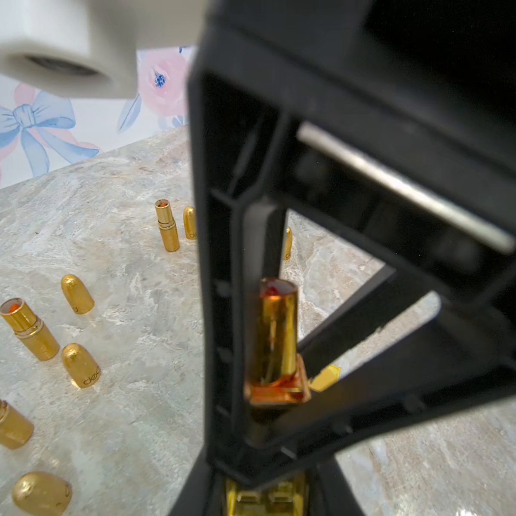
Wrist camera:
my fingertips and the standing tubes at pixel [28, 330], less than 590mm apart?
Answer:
Yep.
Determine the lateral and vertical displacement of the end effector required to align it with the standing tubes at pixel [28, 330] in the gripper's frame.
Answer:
Left by 191mm; down by 63mm.
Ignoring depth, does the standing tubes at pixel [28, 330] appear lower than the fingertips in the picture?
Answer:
Nope.
